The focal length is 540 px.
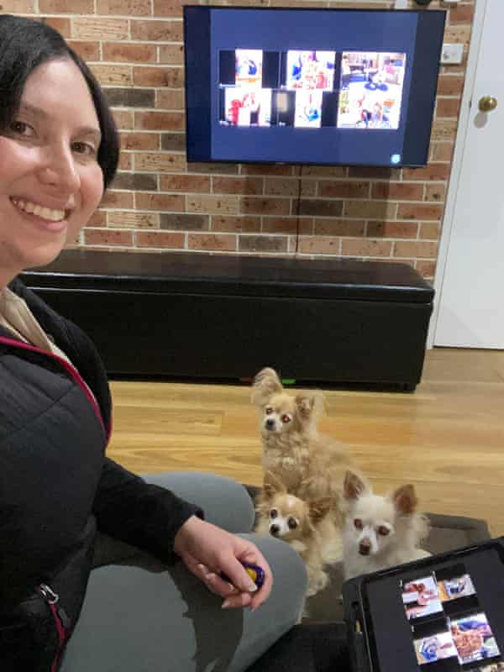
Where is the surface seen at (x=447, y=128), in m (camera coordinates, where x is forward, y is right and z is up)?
(2.40, 0.86, 0.92)

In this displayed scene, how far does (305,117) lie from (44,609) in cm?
205

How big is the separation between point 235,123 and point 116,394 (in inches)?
48.2

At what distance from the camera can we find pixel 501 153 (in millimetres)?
2426

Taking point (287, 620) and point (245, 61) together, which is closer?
point (287, 620)

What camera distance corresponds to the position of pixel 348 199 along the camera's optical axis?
8.32ft

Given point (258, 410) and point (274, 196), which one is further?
point (274, 196)

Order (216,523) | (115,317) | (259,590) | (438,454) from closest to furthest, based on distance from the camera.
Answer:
(259,590), (216,523), (438,454), (115,317)

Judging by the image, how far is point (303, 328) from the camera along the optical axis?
2.20 metres

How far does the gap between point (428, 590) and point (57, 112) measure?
840mm

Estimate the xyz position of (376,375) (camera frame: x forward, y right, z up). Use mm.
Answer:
(2264, 519, -163)

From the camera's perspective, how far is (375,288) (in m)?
2.13

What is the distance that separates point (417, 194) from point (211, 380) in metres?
1.27

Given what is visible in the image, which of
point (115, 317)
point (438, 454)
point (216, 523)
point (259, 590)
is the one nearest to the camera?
point (259, 590)

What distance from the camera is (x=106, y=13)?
91.3 inches

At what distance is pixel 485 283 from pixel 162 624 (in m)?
2.35

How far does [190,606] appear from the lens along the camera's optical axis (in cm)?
80

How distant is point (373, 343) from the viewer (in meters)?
2.21

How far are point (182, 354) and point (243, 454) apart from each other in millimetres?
608

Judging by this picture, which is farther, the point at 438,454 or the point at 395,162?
the point at 395,162

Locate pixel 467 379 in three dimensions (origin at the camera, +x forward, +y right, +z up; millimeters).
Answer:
(2434, 964, -194)

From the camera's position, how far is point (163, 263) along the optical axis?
2.38 meters

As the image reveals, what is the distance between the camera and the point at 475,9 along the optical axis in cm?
223
